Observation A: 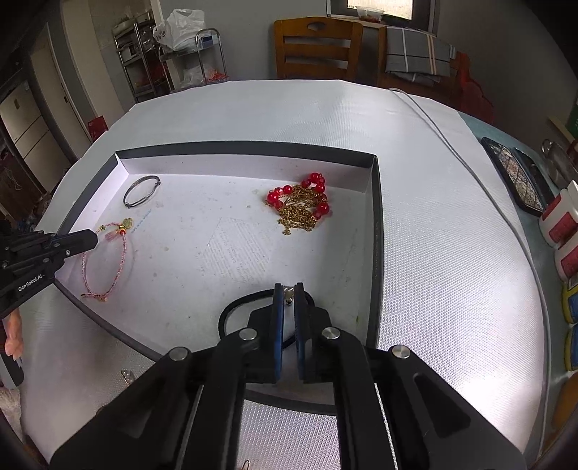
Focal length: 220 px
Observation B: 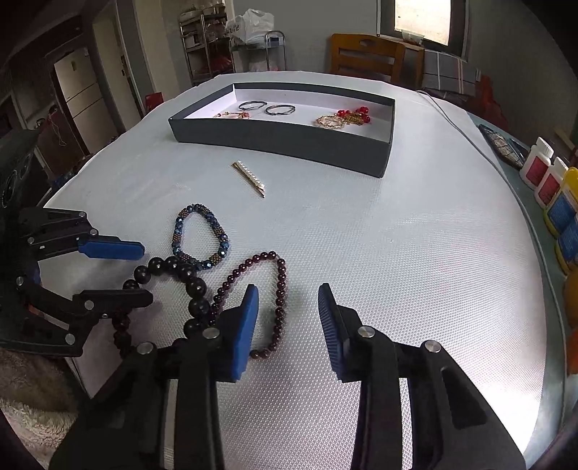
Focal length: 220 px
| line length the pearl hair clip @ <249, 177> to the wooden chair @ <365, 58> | 1235 mm |
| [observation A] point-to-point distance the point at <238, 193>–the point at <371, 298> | 142 mm |
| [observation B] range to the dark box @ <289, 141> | 220 mm |
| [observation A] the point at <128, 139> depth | 310 mm |
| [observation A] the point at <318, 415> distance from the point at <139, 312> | 146 mm |
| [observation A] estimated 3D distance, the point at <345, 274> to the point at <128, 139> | 431 mm |
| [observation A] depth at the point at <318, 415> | 99 mm |
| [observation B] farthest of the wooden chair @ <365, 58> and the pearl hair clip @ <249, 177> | the wooden chair |
